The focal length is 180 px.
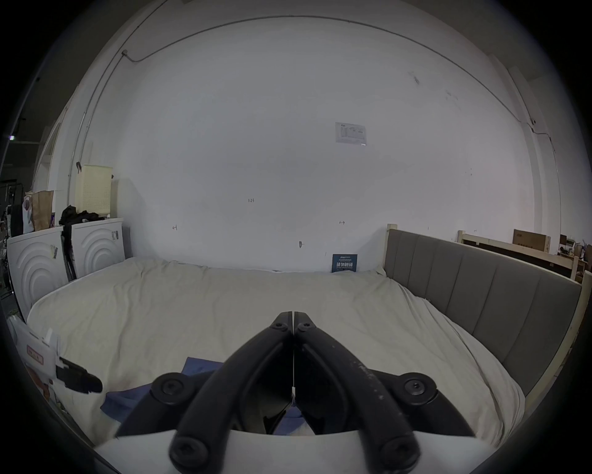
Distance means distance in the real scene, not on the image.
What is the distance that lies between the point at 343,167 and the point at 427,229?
83.7 cm

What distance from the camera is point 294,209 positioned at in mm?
1138

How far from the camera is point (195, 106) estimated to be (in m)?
1.019

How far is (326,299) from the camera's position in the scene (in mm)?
745

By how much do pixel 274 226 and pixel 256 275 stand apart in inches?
13.56

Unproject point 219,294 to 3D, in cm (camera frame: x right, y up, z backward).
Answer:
(-35.6, -26.3, -73.2)

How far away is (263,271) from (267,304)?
428 millimetres

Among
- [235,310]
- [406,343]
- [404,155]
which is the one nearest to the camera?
[406,343]

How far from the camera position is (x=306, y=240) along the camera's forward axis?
1164mm

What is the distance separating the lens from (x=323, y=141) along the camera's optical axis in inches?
42.17

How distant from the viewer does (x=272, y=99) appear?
3.348 feet

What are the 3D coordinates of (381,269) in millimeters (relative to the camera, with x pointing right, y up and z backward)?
(567, -210, -1065)

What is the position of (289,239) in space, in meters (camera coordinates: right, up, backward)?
(-0.045, -0.012, -1.164)

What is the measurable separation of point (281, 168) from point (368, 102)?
2.898ft

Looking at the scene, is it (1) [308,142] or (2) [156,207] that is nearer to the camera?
(1) [308,142]

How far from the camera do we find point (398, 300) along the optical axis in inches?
26.16

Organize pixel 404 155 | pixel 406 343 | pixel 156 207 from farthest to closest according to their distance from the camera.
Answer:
pixel 156 207
pixel 404 155
pixel 406 343

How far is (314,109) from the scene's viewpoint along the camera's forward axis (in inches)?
40.67

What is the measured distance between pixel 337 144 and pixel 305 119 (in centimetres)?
29.2

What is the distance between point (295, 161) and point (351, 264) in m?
0.798

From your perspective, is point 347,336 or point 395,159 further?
point 395,159

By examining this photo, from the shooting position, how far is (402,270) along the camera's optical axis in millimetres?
828

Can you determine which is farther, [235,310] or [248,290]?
[248,290]
